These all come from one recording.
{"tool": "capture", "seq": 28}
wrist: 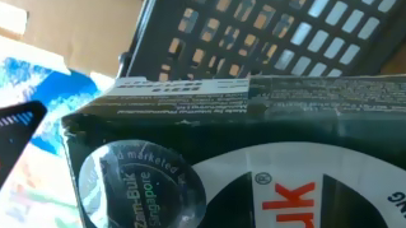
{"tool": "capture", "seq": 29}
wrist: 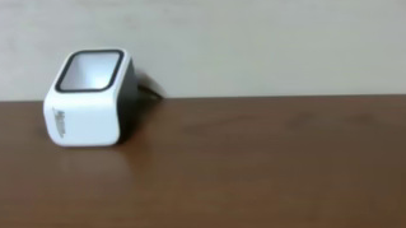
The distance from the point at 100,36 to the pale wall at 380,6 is 38.8 cm.
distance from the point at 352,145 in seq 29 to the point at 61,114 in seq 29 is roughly 33.9 cm
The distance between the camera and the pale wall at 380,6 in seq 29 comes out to 52.9 cm.
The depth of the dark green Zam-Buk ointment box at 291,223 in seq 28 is 6.6 cm.
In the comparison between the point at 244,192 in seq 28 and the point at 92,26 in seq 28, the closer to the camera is the point at 244,192 in seq 28.
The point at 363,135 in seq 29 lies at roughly 48.1 cm from the camera.
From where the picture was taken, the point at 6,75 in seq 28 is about 101.1 cm away.
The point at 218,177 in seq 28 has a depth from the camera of 6.5 cm.
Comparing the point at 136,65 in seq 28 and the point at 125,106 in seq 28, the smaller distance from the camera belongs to the point at 125,106 in seq 28.
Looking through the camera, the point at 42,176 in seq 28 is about 120.9 cm away.
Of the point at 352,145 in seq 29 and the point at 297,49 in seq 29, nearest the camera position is the point at 352,145 in seq 29.
